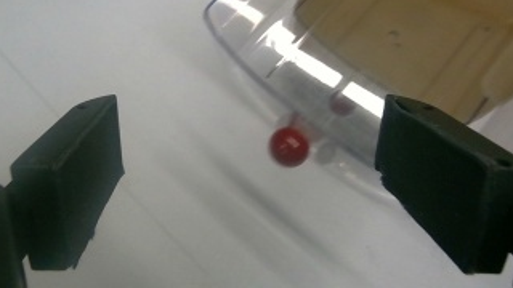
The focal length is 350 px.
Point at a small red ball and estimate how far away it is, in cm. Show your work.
Pixel: (289, 148)
Edges: (270, 146), (308, 146)
Size in the image = 308 - 270 = 38 px
Physical size ≈ 1.6 cm
Depth = focal length * physical size / size in the image = 350 * 1.6 / 38 = 14.7 cm
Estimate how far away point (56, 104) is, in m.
0.300
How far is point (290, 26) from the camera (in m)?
0.325
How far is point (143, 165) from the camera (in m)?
0.272
